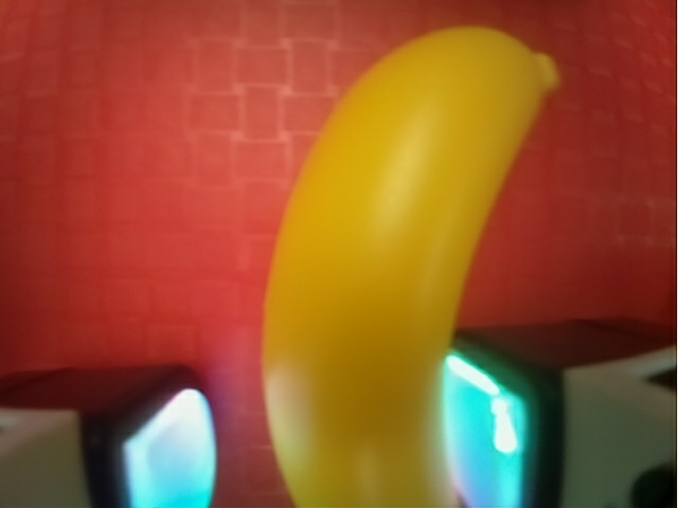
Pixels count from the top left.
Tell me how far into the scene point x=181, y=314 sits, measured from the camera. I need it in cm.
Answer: about 6.9cm
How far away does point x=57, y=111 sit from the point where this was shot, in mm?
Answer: about 65mm
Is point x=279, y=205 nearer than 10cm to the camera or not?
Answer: yes
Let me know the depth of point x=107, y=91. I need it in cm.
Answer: about 6.6cm
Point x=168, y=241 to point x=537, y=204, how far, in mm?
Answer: about 76mm
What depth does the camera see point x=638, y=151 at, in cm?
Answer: about 7.2cm
